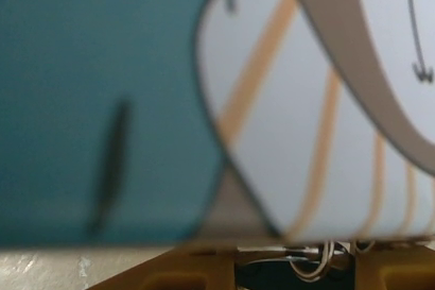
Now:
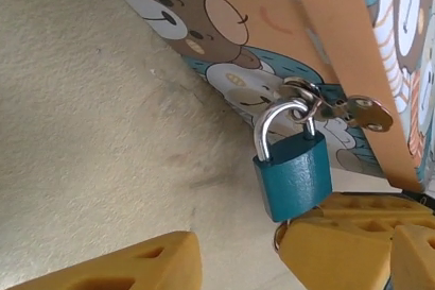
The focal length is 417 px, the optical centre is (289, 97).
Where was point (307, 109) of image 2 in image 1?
moved
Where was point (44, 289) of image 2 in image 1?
on the gripper
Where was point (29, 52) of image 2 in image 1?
out of view
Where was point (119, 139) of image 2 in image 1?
out of view
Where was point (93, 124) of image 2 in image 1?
out of view
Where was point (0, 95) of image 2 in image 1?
out of view
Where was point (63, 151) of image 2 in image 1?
out of view
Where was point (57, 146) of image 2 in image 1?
out of view
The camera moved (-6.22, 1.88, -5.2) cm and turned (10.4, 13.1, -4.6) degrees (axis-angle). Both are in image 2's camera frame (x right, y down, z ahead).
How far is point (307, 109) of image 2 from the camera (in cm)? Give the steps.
Match in image 1: it moved, so can't triangulate
Depth by eye ≈ 13.3 cm
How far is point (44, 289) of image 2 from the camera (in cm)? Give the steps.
Match in image 1: it moves with the camera, so can't triangulate
Depth by eye ≈ 6.7 cm
